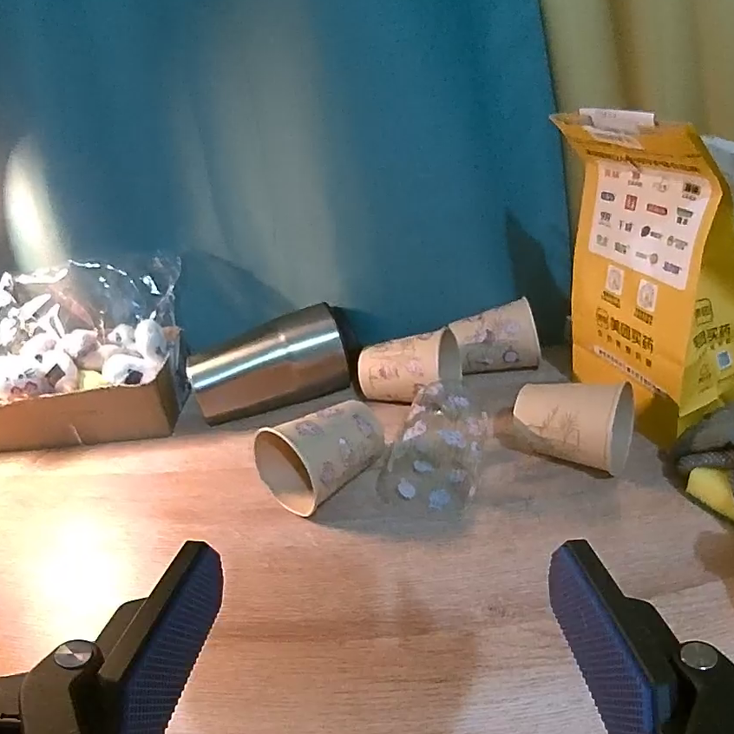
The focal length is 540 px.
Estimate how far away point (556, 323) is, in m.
0.581
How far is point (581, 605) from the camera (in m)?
0.095
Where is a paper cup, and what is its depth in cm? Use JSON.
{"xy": [317, 454], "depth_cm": 36.7}
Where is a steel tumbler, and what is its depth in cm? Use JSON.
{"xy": [265, 373], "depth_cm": 49.6}
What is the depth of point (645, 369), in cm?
38.6
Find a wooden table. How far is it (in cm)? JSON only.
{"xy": [306, 703], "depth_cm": 25.6}
